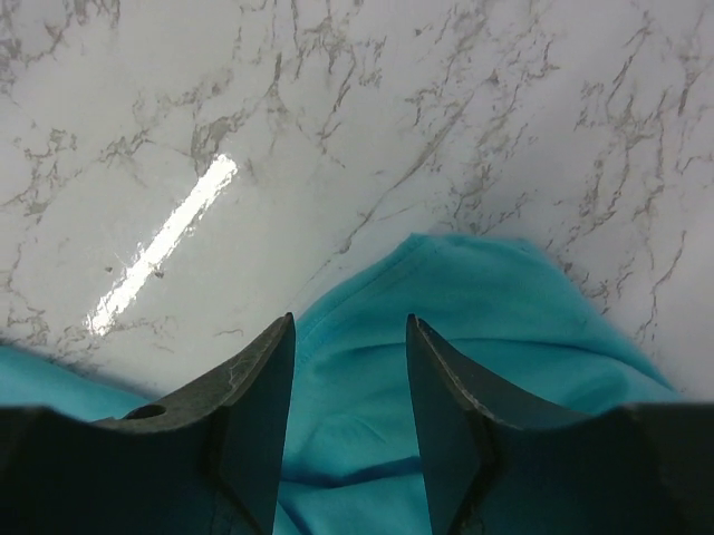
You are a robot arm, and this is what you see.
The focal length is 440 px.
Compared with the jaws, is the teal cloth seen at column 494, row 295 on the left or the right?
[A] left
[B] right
B
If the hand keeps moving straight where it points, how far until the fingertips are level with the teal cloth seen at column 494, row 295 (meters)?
0.019 m
